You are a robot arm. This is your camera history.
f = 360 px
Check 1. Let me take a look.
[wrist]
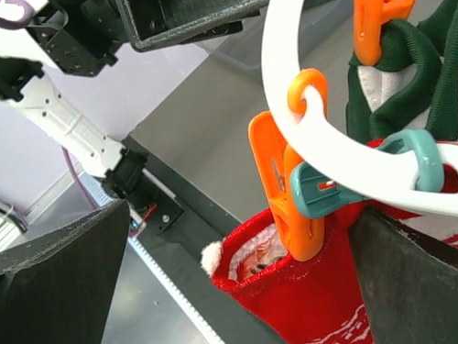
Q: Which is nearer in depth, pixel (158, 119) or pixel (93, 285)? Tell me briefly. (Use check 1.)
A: Should be pixel (93, 285).
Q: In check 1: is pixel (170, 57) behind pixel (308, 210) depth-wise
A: yes
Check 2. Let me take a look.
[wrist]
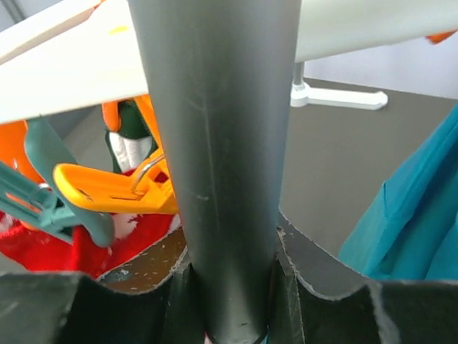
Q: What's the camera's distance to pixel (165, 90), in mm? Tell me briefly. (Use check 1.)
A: 1040 mm.
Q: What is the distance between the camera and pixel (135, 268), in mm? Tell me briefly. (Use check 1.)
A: Looks like 683 mm.
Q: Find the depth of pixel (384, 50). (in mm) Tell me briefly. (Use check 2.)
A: Roughly 725 mm.
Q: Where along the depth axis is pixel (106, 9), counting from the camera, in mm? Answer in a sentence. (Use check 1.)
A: That's 249 mm.
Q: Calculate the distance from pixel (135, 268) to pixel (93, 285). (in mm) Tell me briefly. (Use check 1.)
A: Best guess: 600 mm.
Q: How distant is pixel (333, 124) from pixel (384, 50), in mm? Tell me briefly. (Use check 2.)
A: ~189 mm
